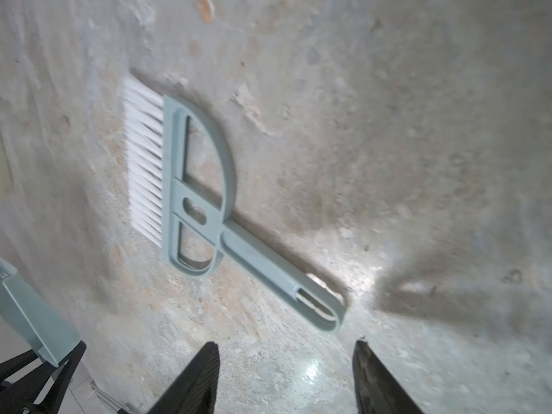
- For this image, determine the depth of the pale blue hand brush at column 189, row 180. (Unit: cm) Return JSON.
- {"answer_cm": 14.5}
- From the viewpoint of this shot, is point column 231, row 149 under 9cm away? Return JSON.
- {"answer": false}
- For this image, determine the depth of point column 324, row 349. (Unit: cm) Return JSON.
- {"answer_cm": 12.5}
